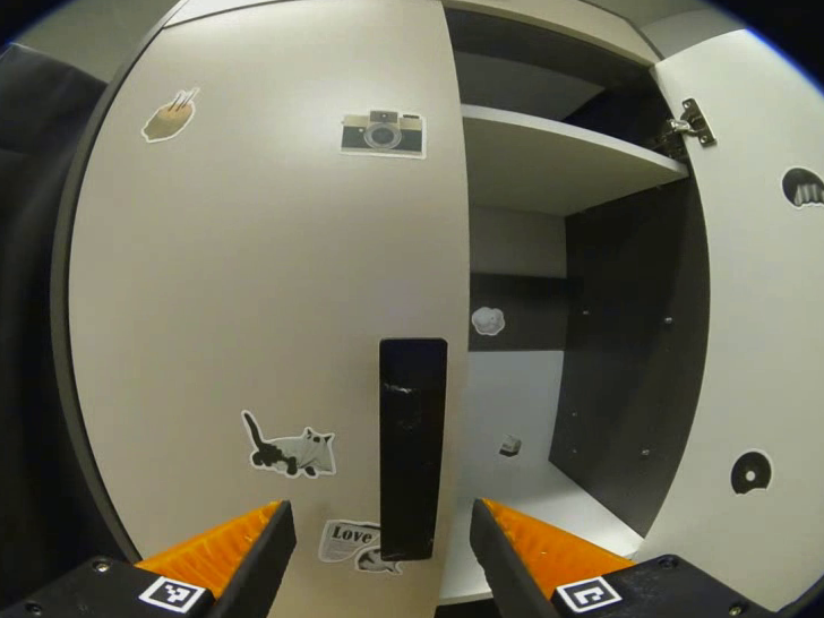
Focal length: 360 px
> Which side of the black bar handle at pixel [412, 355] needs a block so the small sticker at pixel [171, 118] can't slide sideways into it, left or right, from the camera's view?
Left.
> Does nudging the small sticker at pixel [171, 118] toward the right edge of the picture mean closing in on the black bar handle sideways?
Yes.
